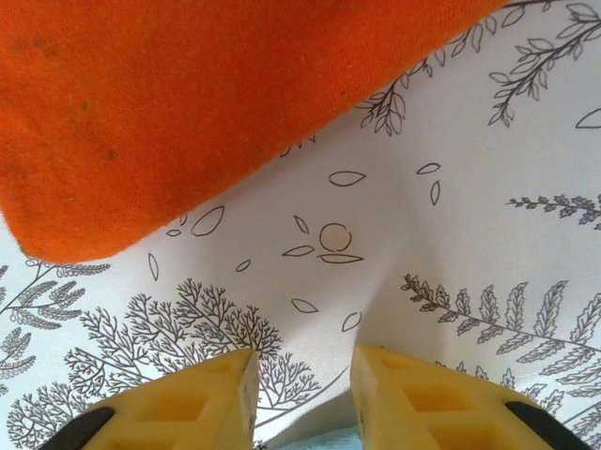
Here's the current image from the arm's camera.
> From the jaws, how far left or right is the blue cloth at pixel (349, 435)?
1 cm to the right, approximately.
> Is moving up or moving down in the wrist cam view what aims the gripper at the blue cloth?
Nudge it down.
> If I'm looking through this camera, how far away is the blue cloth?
Roughly 9 cm.
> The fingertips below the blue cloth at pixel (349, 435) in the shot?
No.
